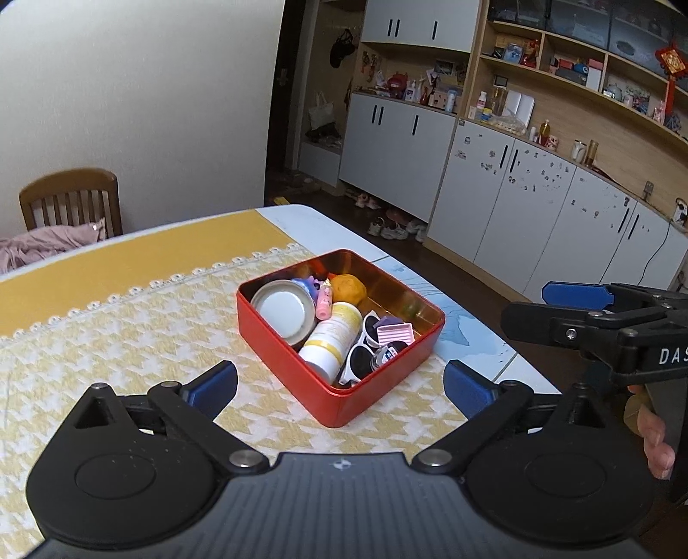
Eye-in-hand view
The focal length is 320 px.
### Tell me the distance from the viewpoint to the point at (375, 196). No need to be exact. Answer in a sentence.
That's 2.6 m.

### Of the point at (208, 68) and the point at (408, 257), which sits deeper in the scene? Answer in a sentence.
The point at (408, 257) lies farther out.

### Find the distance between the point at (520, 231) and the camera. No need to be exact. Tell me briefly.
Looks like 1.7 m.

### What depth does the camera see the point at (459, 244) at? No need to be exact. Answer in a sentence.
The camera is 2.1 m from the point at (459, 244).

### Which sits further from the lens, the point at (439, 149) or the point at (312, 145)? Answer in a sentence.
It would be the point at (312, 145).

